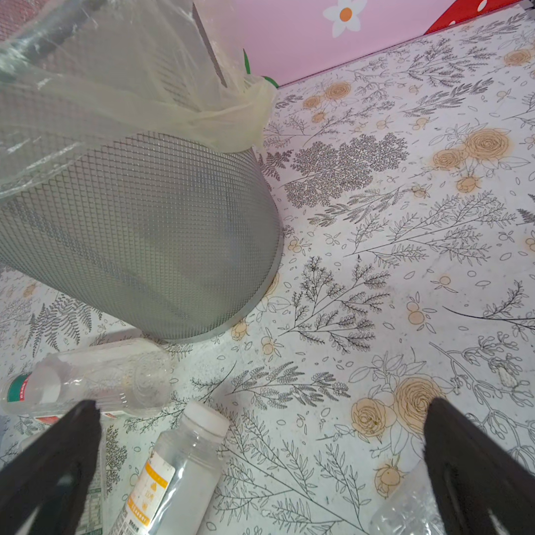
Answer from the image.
How far does the hand have to reach forward to get level with the white-capped bottle located at (x=167, y=502)?
1. 7 centimetres
2. 24 centimetres
3. 43 centimetres
4. 13 centimetres
Answer: 1. 7 centimetres
How much should the hand move up or down, in its own frame, to line up with the white-capped bottle located at (x=167, y=502)?
1. 19 centimetres up
2. 19 centimetres down
Answer: 2. 19 centimetres down
The gripper needs to line up with the white-capped bottle located at (x=167, y=502); what side-to-side move does that take?
1. 7 centimetres right
2. 7 centimetres left
Answer: 2. 7 centimetres left
